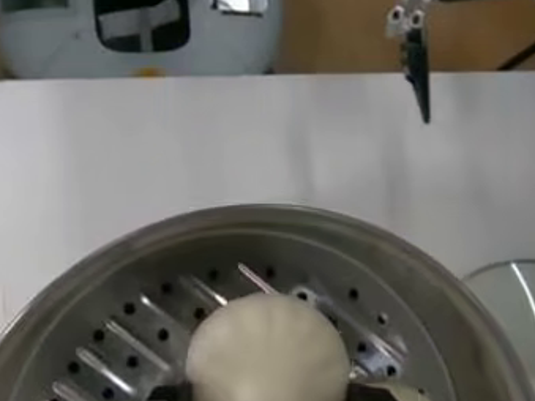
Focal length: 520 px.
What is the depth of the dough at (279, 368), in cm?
23.8
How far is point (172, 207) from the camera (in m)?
0.453
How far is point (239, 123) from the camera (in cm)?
46.6
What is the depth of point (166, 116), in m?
0.454
